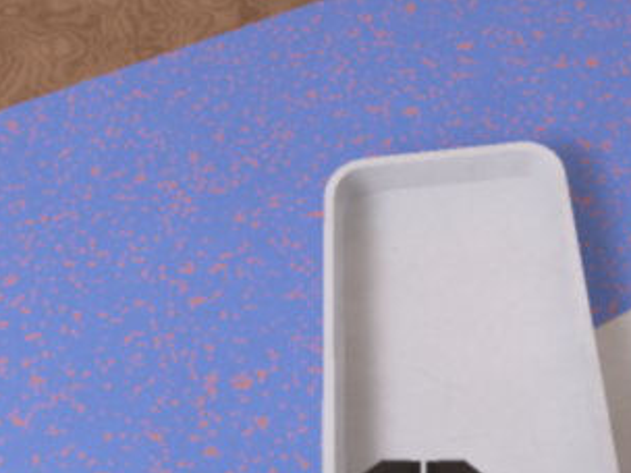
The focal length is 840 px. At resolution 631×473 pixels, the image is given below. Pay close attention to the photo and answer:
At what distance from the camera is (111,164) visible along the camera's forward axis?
0.357 meters

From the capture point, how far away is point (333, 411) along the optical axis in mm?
266

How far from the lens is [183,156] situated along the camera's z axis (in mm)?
351

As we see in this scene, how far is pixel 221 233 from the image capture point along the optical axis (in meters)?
0.331

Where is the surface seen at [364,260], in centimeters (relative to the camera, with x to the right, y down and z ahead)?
(1.8, 0.9, 30.8)

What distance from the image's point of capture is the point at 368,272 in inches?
12.04

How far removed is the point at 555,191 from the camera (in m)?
0.295

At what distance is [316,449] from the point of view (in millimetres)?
285

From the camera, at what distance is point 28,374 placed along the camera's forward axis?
1.052 ft

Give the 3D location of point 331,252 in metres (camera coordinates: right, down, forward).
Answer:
(0.006, 0.005, 0.291)
